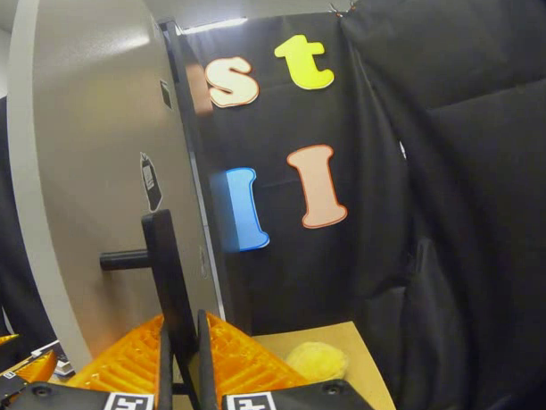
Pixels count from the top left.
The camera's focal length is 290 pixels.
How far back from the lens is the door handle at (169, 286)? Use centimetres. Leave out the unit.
11.0

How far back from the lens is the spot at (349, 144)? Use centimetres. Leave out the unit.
89.2

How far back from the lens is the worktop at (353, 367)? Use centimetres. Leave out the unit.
55.0

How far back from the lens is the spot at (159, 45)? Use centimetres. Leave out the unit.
31.4

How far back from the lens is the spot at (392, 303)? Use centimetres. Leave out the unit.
82.3

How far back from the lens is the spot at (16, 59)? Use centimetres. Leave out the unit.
6.3

